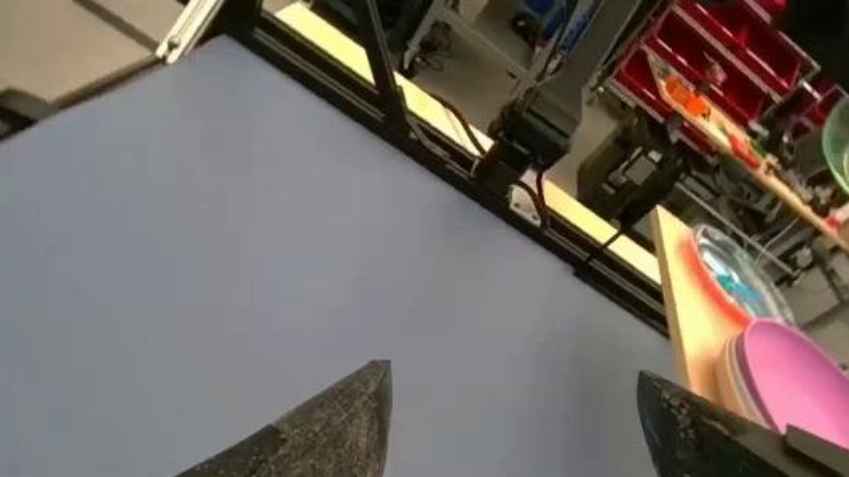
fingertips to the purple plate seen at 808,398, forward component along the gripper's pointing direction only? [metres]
Approximately 0.278 metres.

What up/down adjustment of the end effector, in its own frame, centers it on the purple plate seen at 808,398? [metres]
0.180 metres down.

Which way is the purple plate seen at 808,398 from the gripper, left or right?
Right.

